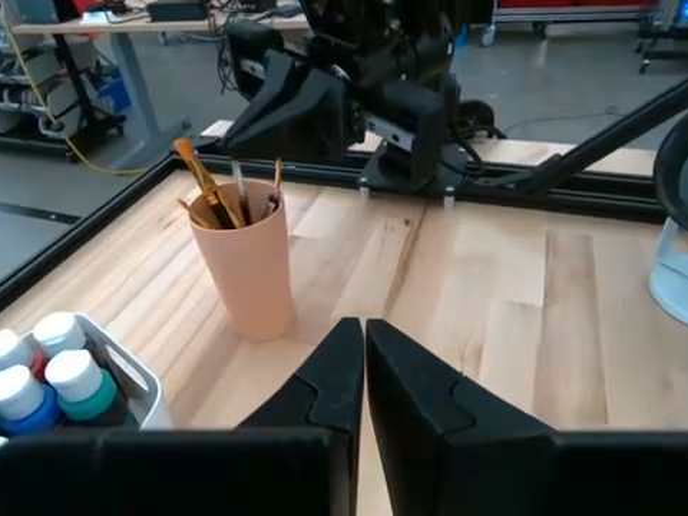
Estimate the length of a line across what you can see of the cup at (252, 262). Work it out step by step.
True size: about 6.6 cm
Endpoints: (214, 279), (287, 247)
Size in pixels = sqrt((287 - 214)^2 + (279 - 247)^2) = 80 px
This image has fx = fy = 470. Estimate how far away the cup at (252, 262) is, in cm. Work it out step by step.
Distance = focal length * true size / size in pixels = 470 * 6.6 / 80 = 38.8 cm
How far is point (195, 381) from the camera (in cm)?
39.7
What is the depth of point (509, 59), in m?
3.776
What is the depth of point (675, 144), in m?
0.346
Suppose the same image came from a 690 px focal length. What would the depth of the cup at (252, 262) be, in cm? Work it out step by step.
Distance = focal length * true size / size in pixels = 690 * 6.6 / 80 = 56.9 cm
